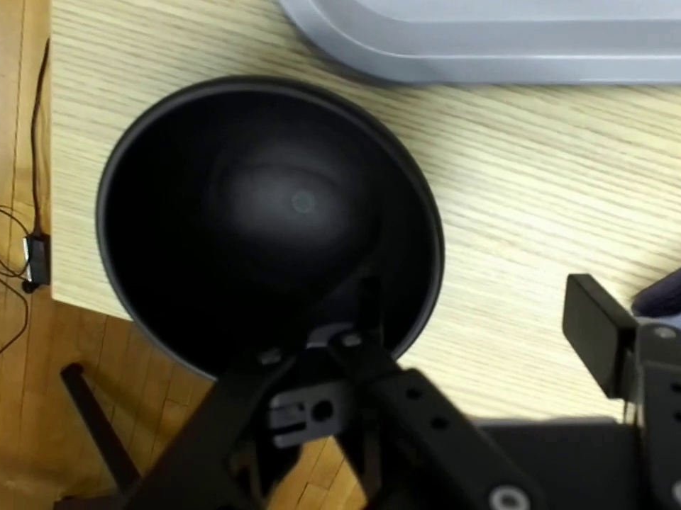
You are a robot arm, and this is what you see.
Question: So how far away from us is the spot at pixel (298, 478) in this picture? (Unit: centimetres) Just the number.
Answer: 137.1

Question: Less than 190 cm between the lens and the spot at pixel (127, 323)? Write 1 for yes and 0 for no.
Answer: 1

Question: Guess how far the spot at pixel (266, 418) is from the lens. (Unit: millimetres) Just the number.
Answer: 105

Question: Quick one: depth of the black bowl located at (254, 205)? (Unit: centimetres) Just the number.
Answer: 22.4

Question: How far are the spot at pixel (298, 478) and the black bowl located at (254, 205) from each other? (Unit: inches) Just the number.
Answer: 51.1

